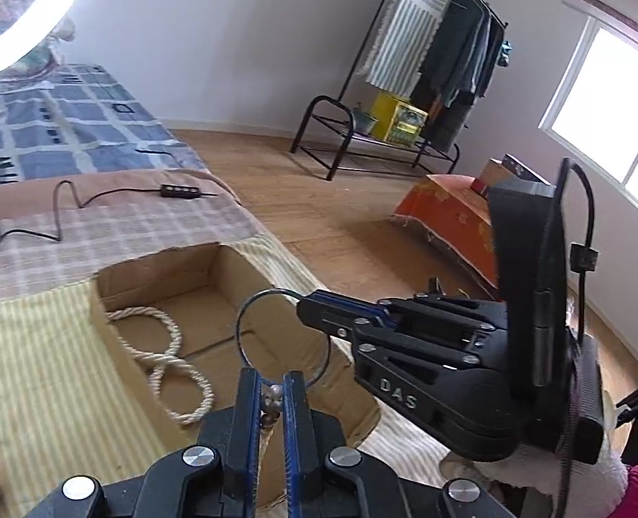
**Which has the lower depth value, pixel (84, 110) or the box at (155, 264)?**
the box at (155, 264)

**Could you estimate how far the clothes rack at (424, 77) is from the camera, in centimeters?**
215.8 cm

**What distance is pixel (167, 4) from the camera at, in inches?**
50.6 in

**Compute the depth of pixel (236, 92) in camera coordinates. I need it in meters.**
1.845 m

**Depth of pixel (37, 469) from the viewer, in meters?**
0.199 m

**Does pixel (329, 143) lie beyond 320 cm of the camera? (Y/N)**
N

